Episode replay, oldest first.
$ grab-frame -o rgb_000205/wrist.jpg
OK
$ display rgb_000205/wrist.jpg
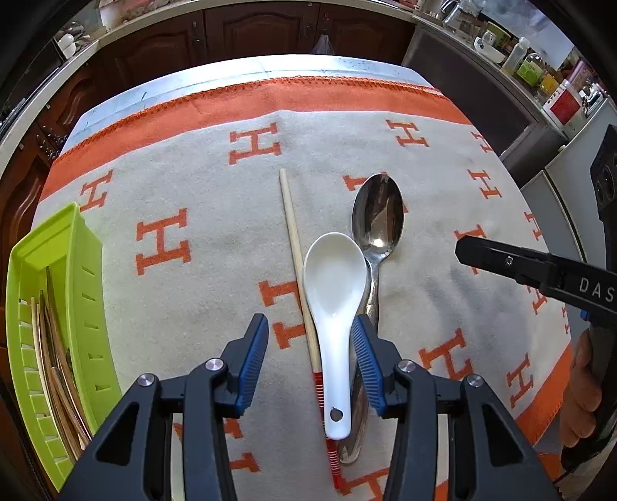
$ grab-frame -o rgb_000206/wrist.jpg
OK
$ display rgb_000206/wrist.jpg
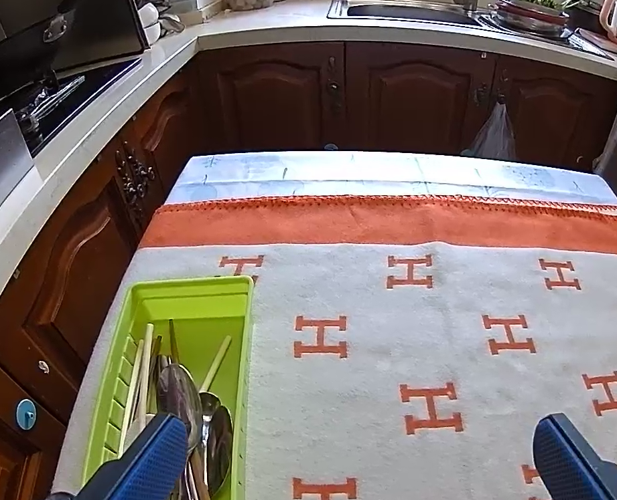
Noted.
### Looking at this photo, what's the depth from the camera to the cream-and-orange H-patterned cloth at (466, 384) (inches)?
12.1 inches

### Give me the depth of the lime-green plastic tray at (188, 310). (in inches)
14.5 inches

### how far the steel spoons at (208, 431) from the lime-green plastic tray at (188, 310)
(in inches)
5.0 inches

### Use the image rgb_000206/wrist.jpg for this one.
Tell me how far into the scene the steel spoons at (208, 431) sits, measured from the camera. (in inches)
10.6 inches

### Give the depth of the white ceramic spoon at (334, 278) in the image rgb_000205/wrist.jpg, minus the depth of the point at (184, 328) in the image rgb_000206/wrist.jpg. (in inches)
-8.5 inches

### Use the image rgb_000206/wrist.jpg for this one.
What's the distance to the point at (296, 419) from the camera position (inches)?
11.7 inches

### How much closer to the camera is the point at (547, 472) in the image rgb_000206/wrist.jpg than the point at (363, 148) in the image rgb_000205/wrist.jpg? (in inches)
4.8 inches

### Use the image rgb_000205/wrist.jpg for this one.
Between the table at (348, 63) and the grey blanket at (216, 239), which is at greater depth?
The table

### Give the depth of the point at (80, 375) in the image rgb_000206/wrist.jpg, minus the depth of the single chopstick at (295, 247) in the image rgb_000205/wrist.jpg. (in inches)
13.6 inches

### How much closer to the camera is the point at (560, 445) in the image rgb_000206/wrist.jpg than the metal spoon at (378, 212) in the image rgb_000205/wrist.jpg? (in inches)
3.0 inches

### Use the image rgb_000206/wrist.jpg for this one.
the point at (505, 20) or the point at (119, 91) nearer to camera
The point at (119, 91)

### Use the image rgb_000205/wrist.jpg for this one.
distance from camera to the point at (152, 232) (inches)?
5.9 inches

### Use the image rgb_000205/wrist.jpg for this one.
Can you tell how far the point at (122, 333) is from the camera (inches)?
4.8 inches

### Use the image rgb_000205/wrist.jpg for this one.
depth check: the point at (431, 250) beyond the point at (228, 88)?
No

